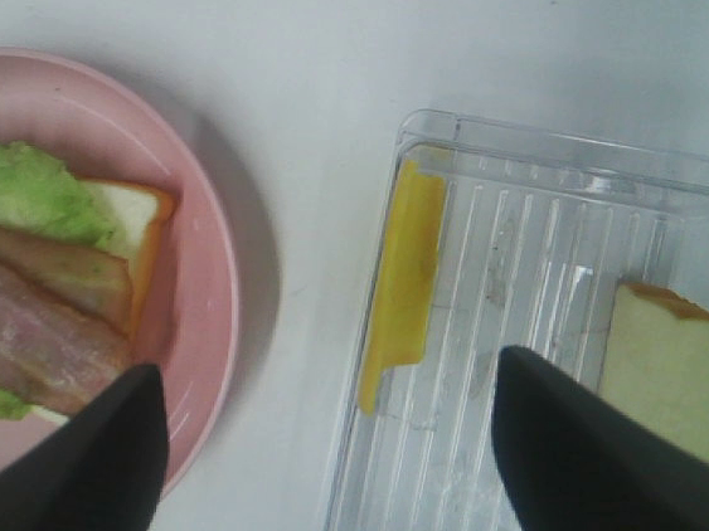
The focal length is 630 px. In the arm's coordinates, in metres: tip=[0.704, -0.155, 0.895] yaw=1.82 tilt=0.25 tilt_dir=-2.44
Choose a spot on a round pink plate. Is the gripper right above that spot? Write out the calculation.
Round pink plate: pixel (44, 100)
Spot straight below the gripper: (349, 258)
Offset right in the image ≈ -0.135 m
Offset up in the image ≈ 0.067 m
Image right, in the arm's axes = (cos(yaw), sin(yaw)) = (cos(1.82), sin(1.82)) = (-0.247, 0.969)
Image up, in the arm's axes = (-sin(yaw), cos(yaw)) = (-0.969, -0.247)
Move = offset right × image right + offset up × image up = -0.135 × (-0.247, 0.969) + 0.067 × (-0.969, -0.247) = (-0.032, -0.147) m
New position = tip + move = (0.704, -0.155) + (-0.032, -0.147) = (0.672, -0.302) m
Length of the move = √((-0.032)² + (-0.147)²) = 0.150 m
Lined up (within 0.02 m)? 0.150 ≥ 0.02, so no
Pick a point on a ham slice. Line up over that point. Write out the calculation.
Ham slice: pixel (56, 355)
Spot straight below the gripper: (349, 258)
Offset right in the image ≈ -0.114 m
Offset up in the image ≈ -0.035 m
Image right, in the arm's axes = (cos(yaw), sin(yaw)) = (cos(1.82), sin(1.82)) = (-0.247, 0.969)
Image up, in the arm's axes = (-sin(yaw), cos(yaw)) = (-0.969, -0.247)
Move = offset right × image right + offset up × image up = -0.114 × (-0.247, 0.969) + (-0.035) × (-0.969, -0.247) = (0.062, -0.102) m
New position = tip + move = (0.704, -0.155) + (0.062, -0.102) = (0.766, -0.257) m
Length of the move = √(0.062² + (-0.102)²) = 0.119 m
Lined up before moving (within 0.02 m)? 0.119 ≥ 0.02, so no
